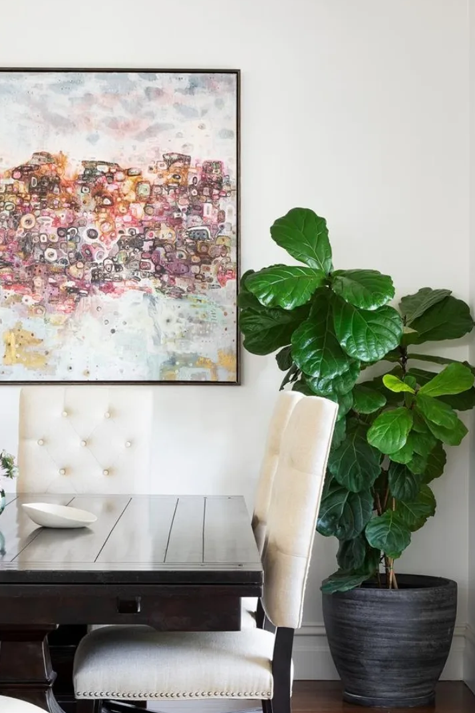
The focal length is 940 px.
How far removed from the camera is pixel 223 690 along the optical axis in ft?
6.98

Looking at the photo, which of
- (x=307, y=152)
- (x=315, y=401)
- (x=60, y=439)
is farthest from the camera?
(x=307, y=152)

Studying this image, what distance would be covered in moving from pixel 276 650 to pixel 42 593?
0.59 m

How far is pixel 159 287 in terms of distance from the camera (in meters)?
3.73

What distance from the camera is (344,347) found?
3.11 metres

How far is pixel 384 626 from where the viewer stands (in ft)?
10.6

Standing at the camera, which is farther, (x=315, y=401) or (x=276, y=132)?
(x=276, y=132)

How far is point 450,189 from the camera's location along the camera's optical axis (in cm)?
376

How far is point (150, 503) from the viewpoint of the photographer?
289 cm

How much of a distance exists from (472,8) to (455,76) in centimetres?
26

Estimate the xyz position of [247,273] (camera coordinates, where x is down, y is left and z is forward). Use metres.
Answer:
(-0.31, -0.04, 3.56)

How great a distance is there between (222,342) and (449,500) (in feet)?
3.61

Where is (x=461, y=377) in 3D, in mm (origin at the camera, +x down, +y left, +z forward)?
(72, -789, 3282)

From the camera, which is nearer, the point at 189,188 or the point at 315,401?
the point at 315,401

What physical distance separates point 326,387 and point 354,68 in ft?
4.57

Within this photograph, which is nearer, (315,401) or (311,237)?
(315,401)

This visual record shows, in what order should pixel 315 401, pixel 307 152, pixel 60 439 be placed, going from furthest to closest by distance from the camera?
pixel 307 152 > pixel 60 439 > pixel 315 401

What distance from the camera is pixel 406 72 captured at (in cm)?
379

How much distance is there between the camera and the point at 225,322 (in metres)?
3.72

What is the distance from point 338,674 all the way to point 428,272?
162 cm

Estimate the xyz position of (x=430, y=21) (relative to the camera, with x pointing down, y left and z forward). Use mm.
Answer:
(-1337, -771, 3790)

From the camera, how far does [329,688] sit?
3521 millimetres

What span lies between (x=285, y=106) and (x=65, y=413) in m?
1.53
